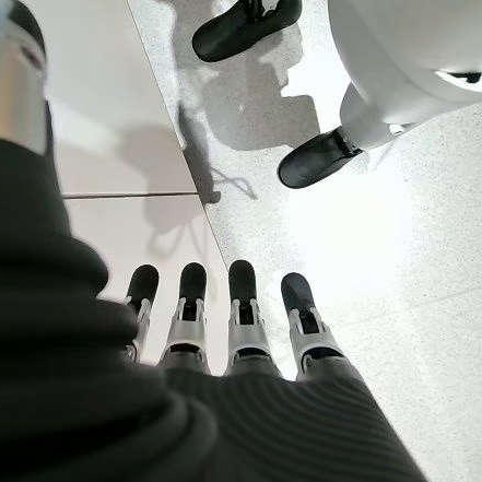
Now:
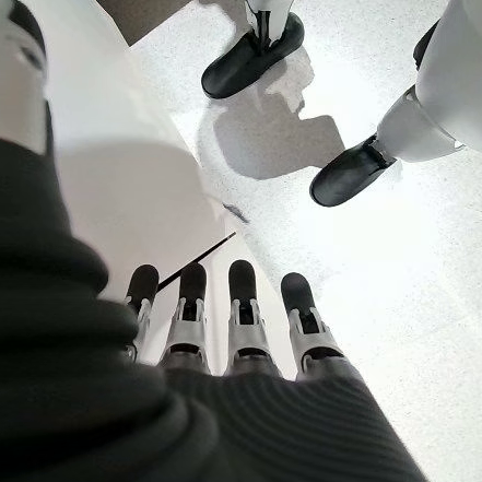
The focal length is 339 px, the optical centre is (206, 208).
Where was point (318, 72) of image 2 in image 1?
[307, 53]
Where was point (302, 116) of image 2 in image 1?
[283, 93]
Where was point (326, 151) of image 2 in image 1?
[300, 132]
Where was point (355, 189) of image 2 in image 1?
[320, 174]
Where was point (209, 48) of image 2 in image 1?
[206, 7]
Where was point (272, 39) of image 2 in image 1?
[266, 8]
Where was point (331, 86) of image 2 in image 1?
[318, 69]
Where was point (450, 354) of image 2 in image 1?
[375, 344]
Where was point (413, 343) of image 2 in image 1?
[343, 328]
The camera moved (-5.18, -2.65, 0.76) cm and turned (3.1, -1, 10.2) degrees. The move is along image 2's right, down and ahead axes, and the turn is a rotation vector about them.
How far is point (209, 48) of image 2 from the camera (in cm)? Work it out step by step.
Match in image 1: (206, 7)
Lens distortion: too large to triangulate
Depth by eye ≈ 59.4 cm
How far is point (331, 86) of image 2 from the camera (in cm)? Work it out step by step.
Match in image 1: (318, 69)
Lens distortion: small
Corrected for the turn = (318, 69) rotated by (-3.1, 1, -10.2) degrees = (298, 72)
Shift in x = 298 - 331 = -33 px
Pixels from centre = 298 - 206 = 92 px
Depth = (focal length · move right - pixels from centre · move ahead) / shift = (339 · (-5.18) - 92 · 0.76) / (-33) = (-1756.02 - 69.92) / (-33) = -1825.94 / (-33) = 55.3 cm
